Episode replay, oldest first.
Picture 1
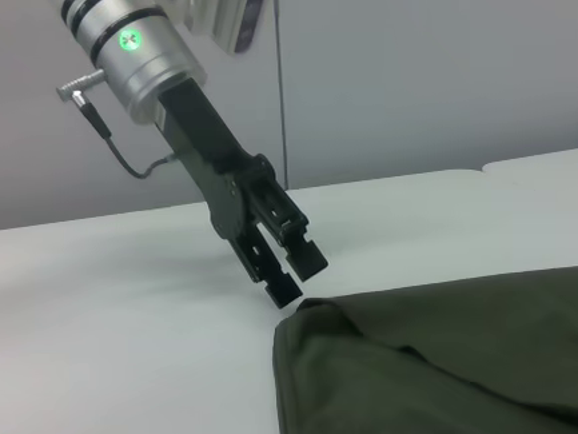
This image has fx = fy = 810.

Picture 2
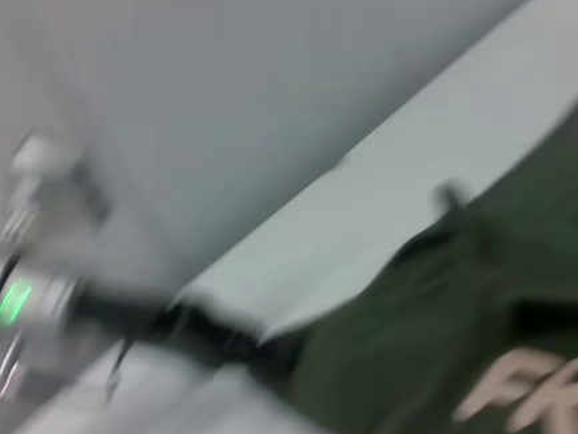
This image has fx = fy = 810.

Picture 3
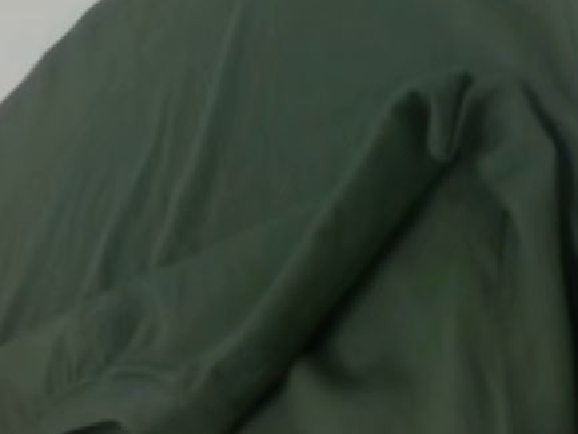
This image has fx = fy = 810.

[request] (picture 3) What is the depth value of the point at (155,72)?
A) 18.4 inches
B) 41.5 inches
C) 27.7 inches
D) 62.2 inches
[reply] A
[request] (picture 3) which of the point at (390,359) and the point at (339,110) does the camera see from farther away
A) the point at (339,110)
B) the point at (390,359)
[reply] A
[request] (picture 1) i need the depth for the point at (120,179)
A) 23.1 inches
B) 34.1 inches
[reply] B
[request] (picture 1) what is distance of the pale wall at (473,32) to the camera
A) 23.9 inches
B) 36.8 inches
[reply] B
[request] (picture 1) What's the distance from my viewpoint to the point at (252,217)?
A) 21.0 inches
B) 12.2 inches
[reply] A
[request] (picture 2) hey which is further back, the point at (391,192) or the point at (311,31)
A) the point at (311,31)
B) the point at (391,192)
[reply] A
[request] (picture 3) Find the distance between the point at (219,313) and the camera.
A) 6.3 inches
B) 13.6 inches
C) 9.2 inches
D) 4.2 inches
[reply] B
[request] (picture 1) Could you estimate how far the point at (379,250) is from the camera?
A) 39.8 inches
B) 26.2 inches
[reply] B
